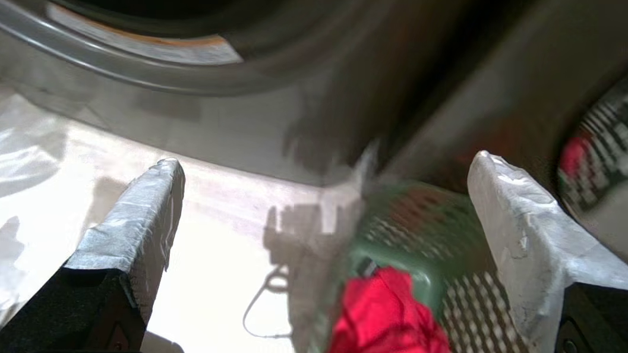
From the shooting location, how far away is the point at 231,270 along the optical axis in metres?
0.71

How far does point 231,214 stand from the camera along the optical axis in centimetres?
74.1

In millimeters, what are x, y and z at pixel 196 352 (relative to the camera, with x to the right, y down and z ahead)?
(-207, 307, 657)

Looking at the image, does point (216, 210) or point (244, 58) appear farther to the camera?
point (216, 210)

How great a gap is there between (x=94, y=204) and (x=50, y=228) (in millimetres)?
84

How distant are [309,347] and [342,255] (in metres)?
0.17

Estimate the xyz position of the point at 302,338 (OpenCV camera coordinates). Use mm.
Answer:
(-22, 288, 680)

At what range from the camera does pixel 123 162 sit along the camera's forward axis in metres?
0.71

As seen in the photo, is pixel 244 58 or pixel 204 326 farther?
pixel 204 326

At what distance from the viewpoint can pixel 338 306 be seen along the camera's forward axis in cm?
68.3

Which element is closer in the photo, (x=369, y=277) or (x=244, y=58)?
(x=244, y=58)

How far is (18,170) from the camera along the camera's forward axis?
0.68 m

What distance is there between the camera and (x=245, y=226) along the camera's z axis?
738 mm

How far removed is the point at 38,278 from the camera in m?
0.63

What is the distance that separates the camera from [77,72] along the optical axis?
1.658ft

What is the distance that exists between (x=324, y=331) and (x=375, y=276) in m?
0.14

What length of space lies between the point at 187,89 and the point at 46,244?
16.45 inches
